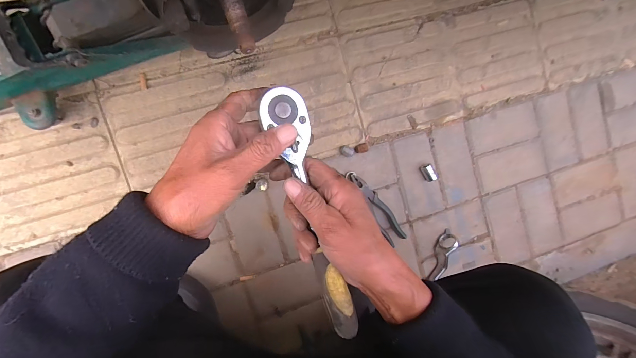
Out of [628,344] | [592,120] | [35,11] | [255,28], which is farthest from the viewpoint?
[592,120]

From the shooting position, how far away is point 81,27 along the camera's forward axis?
15.62 inches

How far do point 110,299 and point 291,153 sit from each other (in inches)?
6.45

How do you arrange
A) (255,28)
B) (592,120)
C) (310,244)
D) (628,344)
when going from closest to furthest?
(310,244) < (255,28) < (628,344) < (592,120)

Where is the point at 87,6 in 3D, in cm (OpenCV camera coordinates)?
(-33.7, -25.2, 39.5)

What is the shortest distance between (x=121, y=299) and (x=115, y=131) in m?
0.481

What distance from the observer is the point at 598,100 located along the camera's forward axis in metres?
0.699

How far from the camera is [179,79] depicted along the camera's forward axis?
54.3 cm

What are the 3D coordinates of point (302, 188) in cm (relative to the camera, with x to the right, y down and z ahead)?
(-1.4, 0.8, 24.1)

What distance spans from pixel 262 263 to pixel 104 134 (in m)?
0.405

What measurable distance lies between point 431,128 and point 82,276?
654 mm

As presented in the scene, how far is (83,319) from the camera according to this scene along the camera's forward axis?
16.4 cm

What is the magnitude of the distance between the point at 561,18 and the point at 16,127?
1.228 meters

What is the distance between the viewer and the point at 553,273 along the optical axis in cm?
72.6

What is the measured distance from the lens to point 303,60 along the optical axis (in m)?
0.584

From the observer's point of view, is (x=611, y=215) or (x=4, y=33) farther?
(x=611, y=215)

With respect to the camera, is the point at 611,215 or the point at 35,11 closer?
the point at 35,11

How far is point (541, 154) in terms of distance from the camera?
0.686 meters

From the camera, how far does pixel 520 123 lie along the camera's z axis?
66.8 centimetres

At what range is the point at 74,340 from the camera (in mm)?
164

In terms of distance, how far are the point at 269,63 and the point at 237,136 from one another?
40.2 centimetres

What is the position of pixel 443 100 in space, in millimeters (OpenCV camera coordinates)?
(295, -185, 635)

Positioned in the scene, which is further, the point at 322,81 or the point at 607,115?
the point at 607,115
